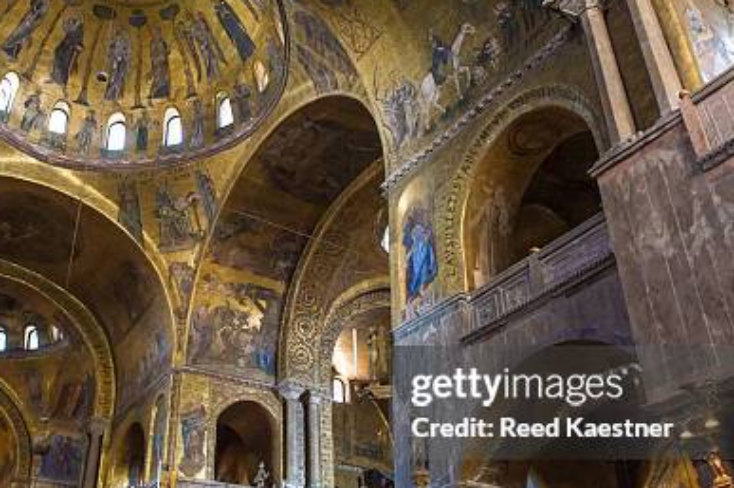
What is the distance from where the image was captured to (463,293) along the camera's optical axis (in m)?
10.8

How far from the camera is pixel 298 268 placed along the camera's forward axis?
19789 millimetres

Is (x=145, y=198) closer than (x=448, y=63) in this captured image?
No

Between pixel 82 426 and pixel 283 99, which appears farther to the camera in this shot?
pixel 82 426

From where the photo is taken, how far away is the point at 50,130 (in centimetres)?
1895

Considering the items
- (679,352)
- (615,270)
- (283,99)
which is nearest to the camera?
(679,352)

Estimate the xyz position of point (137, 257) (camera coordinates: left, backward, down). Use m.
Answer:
(5.97, -19.50, 0.34)

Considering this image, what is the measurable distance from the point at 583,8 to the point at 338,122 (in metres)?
7.97

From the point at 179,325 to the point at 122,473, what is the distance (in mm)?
5132

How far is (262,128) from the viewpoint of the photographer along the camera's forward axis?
1776 cm

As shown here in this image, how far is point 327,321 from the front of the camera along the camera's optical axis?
20016mm

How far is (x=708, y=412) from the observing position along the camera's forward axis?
6724mm

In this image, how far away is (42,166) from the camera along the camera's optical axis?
1842 centimetres

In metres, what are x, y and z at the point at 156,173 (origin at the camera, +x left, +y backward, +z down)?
(5.36, -19.20, -1.79)

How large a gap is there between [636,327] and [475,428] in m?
2.92

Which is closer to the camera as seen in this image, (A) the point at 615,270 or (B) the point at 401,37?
(A) the point at 615,270

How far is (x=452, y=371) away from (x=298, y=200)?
925 cm

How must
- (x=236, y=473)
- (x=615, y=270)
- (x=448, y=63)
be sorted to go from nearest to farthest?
(x=615, y=270), (x=448, y=63), (x=236, y=473)

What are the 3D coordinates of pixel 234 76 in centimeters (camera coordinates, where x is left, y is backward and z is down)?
(328, -1885, -411)

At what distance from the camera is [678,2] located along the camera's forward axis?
9.36m

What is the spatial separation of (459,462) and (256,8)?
12.0 metres

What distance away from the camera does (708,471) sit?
6.60 metres

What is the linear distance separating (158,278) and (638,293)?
14.0 m
